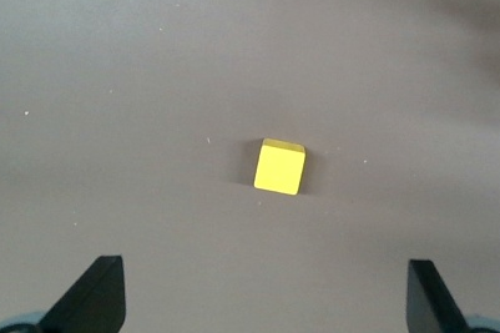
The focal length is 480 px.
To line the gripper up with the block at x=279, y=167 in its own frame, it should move 11 mm to the left and 64 mm down.
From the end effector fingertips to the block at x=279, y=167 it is 376 mm.
